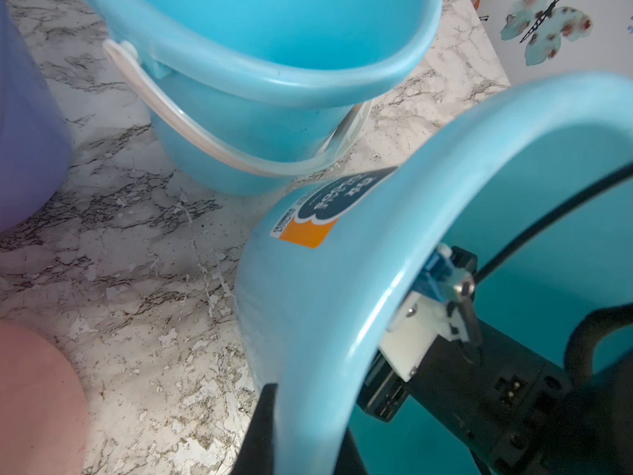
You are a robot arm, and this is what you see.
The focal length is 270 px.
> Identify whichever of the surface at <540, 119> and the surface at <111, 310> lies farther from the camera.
surface at <111, 310>
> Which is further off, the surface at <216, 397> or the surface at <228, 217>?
surface at <228, 217>
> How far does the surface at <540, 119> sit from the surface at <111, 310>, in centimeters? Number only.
27.9
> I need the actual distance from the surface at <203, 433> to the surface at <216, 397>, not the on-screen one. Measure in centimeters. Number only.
2.6
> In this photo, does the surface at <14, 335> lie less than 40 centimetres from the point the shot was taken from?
yes
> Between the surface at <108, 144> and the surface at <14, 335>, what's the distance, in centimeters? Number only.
16.5
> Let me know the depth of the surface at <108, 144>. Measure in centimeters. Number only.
24.4
